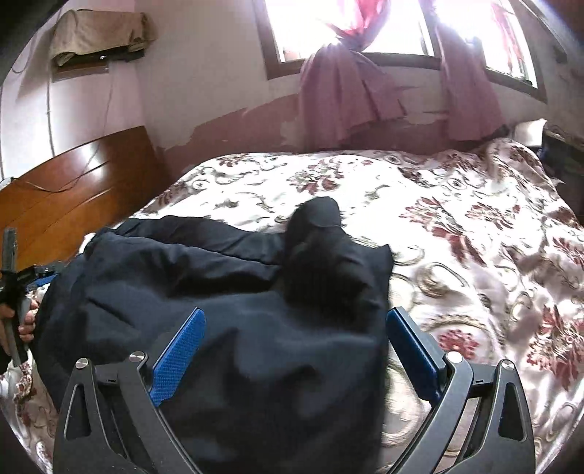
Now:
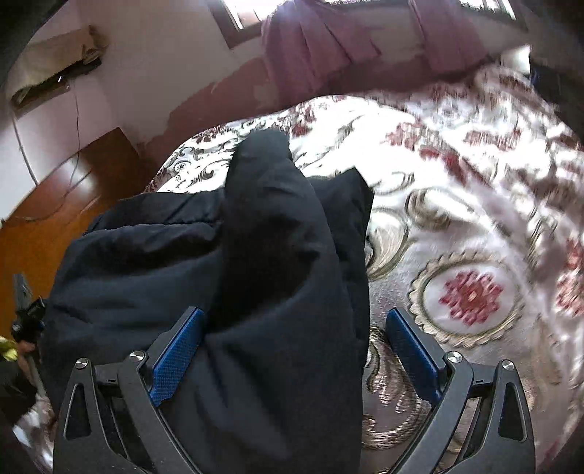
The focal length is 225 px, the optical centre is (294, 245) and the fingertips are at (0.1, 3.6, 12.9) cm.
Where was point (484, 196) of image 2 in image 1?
[476, 272]
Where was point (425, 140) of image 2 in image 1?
[437, 219]
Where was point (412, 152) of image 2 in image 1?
[426, 229]
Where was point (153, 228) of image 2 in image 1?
[212, 256]
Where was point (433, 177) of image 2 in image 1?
[439, 254]
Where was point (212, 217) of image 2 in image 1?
[268, 259]
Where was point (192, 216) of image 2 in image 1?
[249, 253]
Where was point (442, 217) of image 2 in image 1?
[442, 288]
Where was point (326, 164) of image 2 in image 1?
[351, 226]
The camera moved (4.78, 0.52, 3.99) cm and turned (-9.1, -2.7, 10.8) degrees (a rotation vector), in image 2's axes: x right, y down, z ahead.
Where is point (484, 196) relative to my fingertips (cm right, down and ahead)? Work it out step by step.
In image 1: (476, 272)
Lens distortion: too large to triangulate
Depth ~ 14.8 cm
Right of the camera ~ 17.5 cm
Down from the camera ~ -4.5 cm
Offset = (right, down, depth) - fingertips = (17.5, -4.5, 14.8) - (0.1, 3.6, 12.9) = (17.4, -8.1, 1.9) cm
Would closing now pinch that exact spot? no
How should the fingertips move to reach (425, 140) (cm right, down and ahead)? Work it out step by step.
In image 1: (437, 219)
Lens distortion: large, but it mostly cancels out here
With the camera's turn undone = (437, 219) rotated by (9.1, 2.7, -10.8) degrees = (447, 151)
Parallax in x = 447 - 425 = 22 px
Pixels from centre = 447 - 294 = 153 px
Depth = (focal length * move right - pixels from centre * move ahead) / parallax = (225 * 4.78 - 153 * 3.99) / 22 = (1075.5 - 610.47) / 22 = 465.03 / 22 = 21.1 cm
Right of the camera ~ 15.6 cm
Down from the camera ~ -12.3 cm
Offset = (right, down, depth) - fingertips = (15.6, -12.3, 21.1) - (0.1, 3.6, 12.9) = (15.5, -15.9, 8.2) cm
Would closing now pinch that exact spot? no
